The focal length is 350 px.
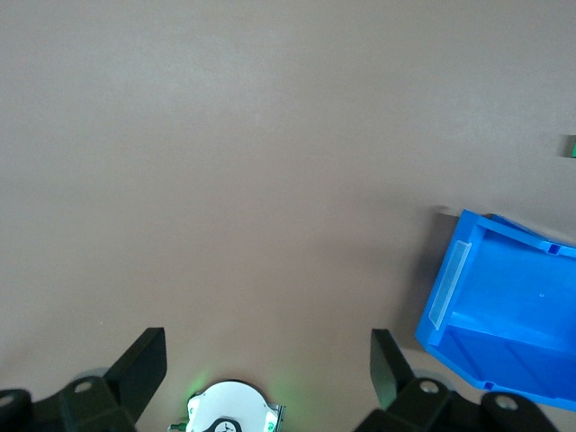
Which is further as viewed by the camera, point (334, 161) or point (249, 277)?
point (249, 277)

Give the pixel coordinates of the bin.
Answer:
(504, 306)

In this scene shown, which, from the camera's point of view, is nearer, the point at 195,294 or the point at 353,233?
the point at 353,233

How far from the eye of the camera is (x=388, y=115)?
1.862 feet

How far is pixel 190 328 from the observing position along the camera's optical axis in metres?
0.692

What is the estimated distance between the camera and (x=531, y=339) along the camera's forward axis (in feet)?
2.109

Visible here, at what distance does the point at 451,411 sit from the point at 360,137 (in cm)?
52.2

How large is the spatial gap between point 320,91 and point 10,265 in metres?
0.684

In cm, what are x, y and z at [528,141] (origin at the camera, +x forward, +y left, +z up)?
(56.3, -38.7, 12.7)

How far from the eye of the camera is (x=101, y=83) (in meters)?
0.586

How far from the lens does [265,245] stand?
638 millimetres

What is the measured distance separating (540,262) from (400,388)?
0.637 meters

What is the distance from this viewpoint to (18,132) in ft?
2.023

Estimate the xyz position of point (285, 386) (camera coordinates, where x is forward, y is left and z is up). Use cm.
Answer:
(71.1, 1.0, -34.1)

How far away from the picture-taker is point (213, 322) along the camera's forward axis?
68.5cm

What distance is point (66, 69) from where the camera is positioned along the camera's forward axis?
58.5 centimetres

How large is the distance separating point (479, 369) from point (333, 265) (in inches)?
11.14

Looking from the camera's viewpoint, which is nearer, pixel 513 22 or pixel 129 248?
pixel 513 22
